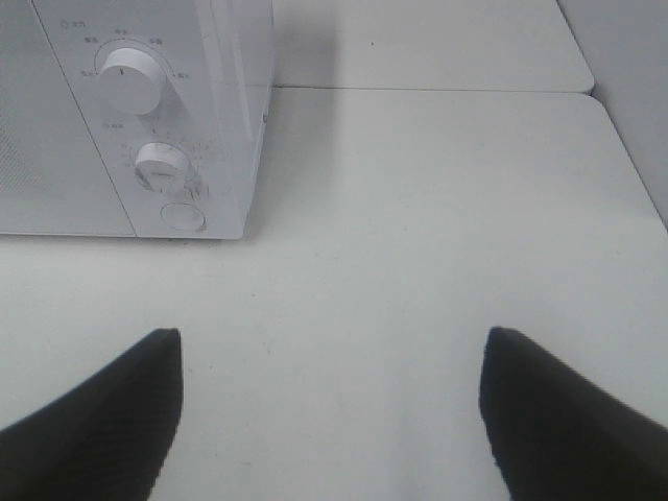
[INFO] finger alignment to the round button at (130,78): Left: 0.12 meters; up: 0.05 meters
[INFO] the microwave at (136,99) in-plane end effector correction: Left: 0.12 meters; up: 0.03 meters
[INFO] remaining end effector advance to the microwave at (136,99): 0.23 meters
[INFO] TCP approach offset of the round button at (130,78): 0.22 meters
